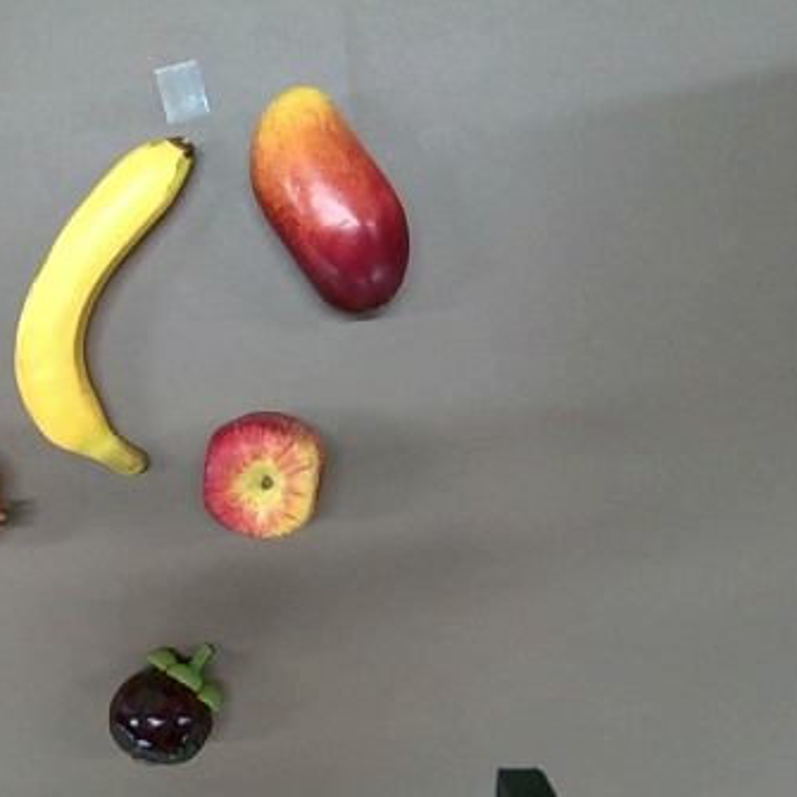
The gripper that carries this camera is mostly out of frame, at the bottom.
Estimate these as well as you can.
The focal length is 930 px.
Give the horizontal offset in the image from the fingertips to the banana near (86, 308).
left 10.2cm

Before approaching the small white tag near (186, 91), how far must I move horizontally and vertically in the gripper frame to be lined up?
left 4.6cm and up 22.7cm

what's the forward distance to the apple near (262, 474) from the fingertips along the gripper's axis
32.9cm

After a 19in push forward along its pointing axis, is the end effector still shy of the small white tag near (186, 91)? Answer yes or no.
no

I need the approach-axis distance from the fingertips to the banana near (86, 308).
35.7cm

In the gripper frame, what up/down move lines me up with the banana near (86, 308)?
up 10.8cm

